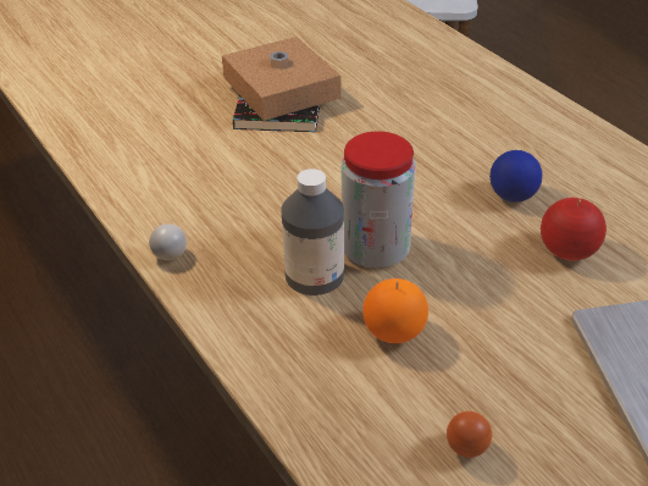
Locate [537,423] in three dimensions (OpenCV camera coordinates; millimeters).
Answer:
(210, 177, 825)

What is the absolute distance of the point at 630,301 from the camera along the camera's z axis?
3.121 ft

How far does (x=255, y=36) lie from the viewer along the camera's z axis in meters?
1.445

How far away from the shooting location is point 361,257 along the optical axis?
987 millimetres

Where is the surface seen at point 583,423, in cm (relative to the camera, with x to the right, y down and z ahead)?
(25.6, 17.7, 82.4)

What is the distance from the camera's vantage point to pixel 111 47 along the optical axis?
4.653 feet

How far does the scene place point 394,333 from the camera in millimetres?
875

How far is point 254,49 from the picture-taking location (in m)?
1.294

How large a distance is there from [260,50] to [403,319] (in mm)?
586

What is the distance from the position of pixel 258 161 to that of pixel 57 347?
892 mm

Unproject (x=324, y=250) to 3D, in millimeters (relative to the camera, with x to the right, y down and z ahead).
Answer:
(0, 9, 927)

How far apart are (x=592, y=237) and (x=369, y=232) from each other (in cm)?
25.6

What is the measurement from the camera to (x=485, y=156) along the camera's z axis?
117.1cm

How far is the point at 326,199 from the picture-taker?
0.909m

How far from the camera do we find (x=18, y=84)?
132.9cm
